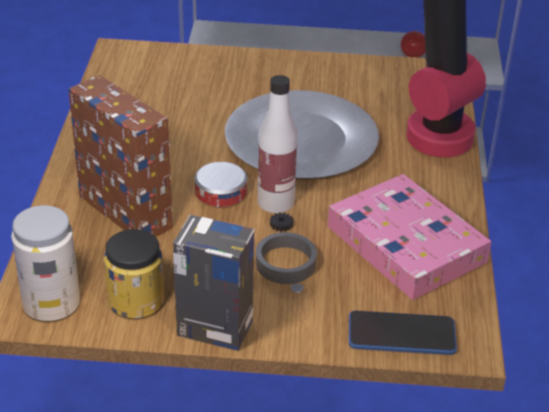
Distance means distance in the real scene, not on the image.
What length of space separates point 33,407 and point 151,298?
3.638ft

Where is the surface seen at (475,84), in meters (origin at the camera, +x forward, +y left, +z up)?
(1.874, -0.339, 0.205)

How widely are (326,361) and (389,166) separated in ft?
1.558

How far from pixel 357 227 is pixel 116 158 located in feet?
1.244

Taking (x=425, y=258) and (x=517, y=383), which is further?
(x=517, y=383)

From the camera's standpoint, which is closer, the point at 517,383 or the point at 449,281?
the point at 449,281

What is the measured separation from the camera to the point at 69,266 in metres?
1.541

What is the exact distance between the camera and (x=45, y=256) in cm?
150.1

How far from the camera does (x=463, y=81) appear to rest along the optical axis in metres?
1.856

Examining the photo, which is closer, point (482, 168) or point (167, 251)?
point (167, 251)

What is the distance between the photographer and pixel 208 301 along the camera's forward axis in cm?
150.4

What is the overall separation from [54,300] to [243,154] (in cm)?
47.4

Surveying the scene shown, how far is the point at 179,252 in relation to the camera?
4.808 feet

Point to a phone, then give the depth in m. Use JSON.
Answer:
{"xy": [401, 332], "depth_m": 1.571}

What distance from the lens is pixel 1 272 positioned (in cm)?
291.8

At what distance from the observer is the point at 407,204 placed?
1744 mm

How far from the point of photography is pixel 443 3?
70.32 inches

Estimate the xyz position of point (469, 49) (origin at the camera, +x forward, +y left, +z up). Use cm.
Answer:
(322.9, -56.7, 45.5)
